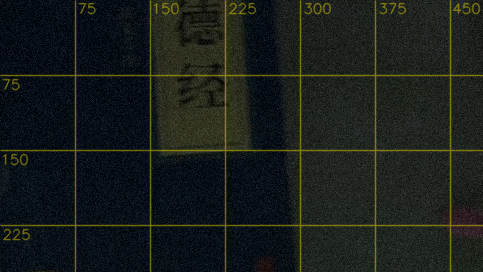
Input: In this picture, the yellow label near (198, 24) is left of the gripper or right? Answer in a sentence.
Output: In this image, the yellow label near (198, 24) sits on the gripper's left.
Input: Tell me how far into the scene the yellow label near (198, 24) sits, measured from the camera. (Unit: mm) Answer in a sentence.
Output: The yellow label near (198, 24) lies at roughly 167 millimeters from the camera.
